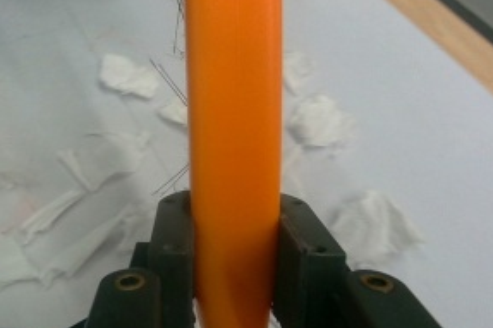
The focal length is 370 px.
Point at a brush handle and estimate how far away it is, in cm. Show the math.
Location: (234, 158)
Edges: (191, 202), (279, 202)
Size in pixels = 279 − 191 = 88 px
Physical size ≈ 2.1 cm
Depth = focal length × physical size ÷ size in pixels = 370 × 2.1 ÷ 88 = 8.8 cm
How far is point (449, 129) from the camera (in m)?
0.302
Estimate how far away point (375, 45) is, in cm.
34.1
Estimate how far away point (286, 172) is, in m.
0.262
